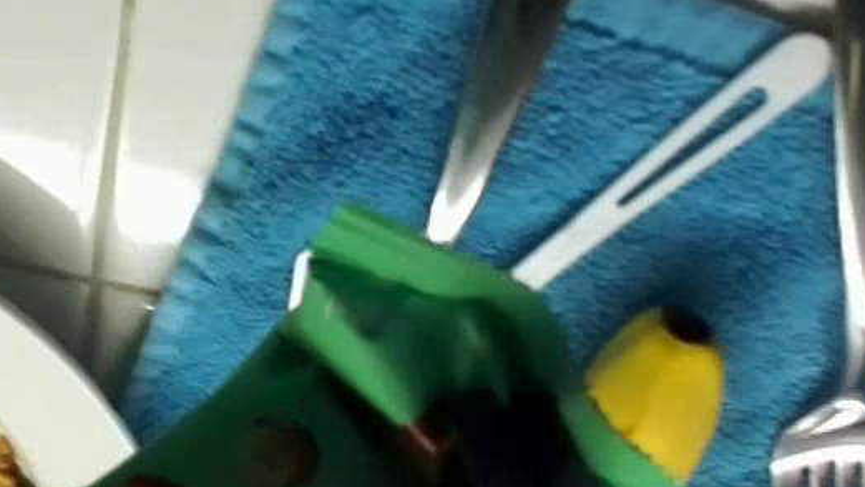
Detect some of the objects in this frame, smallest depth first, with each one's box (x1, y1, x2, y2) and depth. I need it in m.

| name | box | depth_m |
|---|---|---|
| white plastic stirrer | [511, 33, 830, 289] | 0.236 |
| yellow toy banana | [586, 307, 724, 484] | 0.259 |

